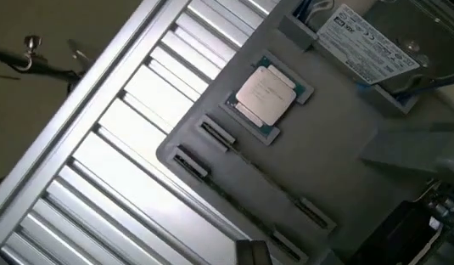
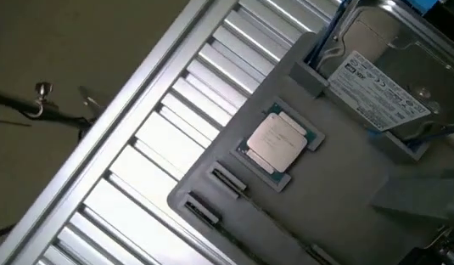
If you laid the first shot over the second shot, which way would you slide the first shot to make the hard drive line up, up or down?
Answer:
Down.
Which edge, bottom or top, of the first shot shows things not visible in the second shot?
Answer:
Bottom.
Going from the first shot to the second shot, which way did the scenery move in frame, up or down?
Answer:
Down.
